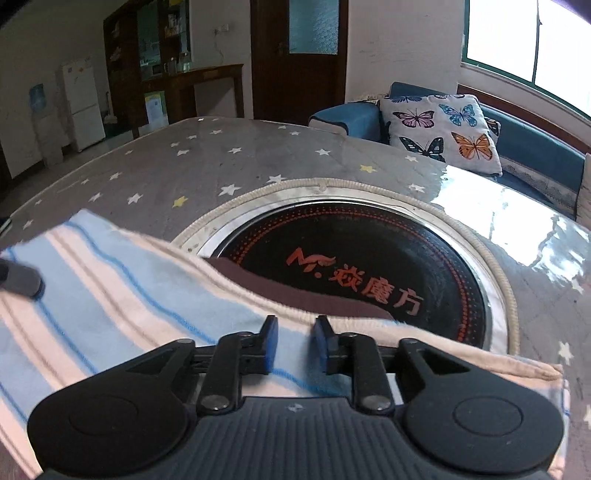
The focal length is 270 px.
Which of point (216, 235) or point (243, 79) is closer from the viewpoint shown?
point (216, 235)

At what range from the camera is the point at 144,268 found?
0.566 ft

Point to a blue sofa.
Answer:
[535, 155]

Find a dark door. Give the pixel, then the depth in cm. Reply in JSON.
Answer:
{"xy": [299, 59], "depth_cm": 184.7}

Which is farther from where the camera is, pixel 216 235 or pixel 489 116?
pixel 489 116

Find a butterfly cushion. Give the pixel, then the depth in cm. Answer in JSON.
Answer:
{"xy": [439, 129], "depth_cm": 111.4}

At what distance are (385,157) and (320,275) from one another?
27.8 centimetres

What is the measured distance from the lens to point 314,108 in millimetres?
2020

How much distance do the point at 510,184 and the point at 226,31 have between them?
8.174 ft

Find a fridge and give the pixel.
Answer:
(81, 107)

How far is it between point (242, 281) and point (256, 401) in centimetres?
14.9

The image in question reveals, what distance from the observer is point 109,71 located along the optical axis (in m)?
2.808

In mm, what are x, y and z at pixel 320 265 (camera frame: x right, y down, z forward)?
(19, 7, 219)

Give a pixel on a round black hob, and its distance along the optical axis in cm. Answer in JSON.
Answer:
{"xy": [362, 266], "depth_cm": 21.7}

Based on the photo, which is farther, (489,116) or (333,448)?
(489,116)

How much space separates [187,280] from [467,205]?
1.068ft

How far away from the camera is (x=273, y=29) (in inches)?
68.80

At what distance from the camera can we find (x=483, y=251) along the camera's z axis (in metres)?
0.227

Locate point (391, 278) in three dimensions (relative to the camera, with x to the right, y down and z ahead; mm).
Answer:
(76, 18, 207)

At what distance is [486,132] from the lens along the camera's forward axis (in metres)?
1.057

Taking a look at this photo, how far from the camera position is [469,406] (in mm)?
47

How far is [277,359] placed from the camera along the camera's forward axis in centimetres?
14.8
